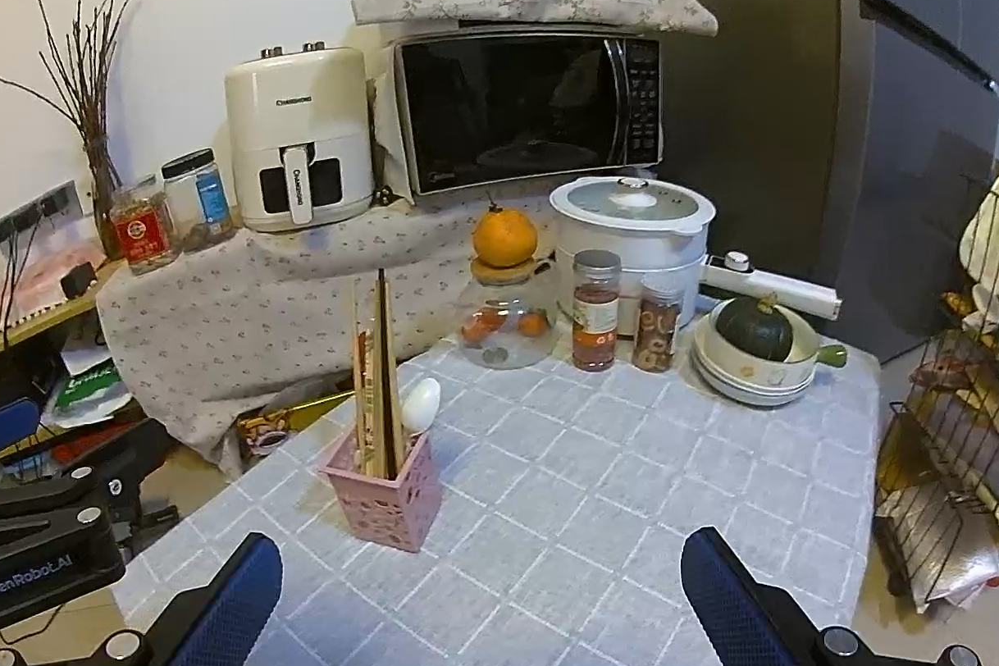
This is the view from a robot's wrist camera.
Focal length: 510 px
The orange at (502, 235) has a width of eight centimetres.
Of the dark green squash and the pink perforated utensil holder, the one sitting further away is the dark green squash.
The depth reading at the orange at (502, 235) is fifty-eight centimetres.
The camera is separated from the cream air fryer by sixty-three centimetres.
